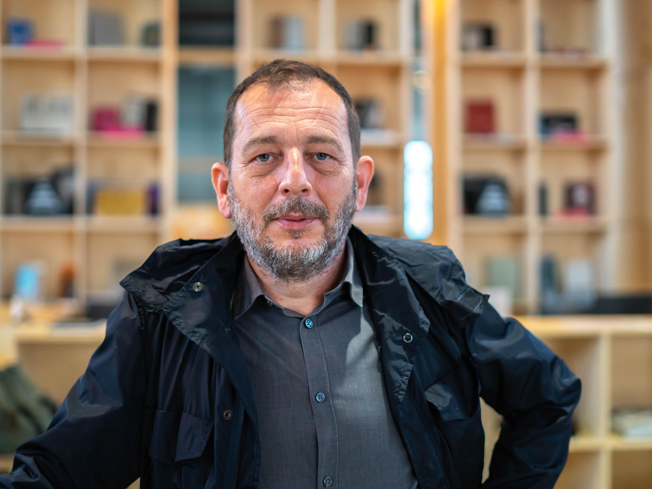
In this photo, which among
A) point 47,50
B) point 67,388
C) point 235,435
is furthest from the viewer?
point 47,50

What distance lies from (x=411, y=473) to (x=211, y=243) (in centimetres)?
63

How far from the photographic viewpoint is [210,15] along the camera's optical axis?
406 cm

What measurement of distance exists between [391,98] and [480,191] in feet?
3.37

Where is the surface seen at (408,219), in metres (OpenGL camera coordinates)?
(0.70, 0.21, -4.72)

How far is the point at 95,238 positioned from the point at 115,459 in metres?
3.43

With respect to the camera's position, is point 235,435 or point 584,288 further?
point 584,288

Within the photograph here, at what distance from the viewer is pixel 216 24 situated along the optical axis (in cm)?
408

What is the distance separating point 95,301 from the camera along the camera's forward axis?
2.41 meters

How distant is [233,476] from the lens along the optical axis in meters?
1.01

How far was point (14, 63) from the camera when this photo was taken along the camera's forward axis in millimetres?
4032

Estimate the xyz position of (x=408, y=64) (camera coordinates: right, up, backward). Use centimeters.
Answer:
(62, 135, -422)

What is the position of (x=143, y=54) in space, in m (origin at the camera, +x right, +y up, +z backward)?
(-1.30, 1.35, -3.96)

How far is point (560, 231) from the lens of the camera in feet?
14.2

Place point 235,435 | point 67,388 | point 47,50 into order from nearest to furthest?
point 235,435, point 67,388, point 47,50

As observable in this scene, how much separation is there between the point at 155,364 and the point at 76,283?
3244 millimetres

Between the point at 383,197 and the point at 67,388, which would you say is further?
the point at 383,197

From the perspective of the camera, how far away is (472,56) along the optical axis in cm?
412

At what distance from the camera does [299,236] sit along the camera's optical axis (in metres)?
1.12

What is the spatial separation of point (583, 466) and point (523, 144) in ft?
8.47

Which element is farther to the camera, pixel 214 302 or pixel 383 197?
pixel 383 197

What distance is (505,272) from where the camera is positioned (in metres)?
4.23

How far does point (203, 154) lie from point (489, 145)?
226 cm
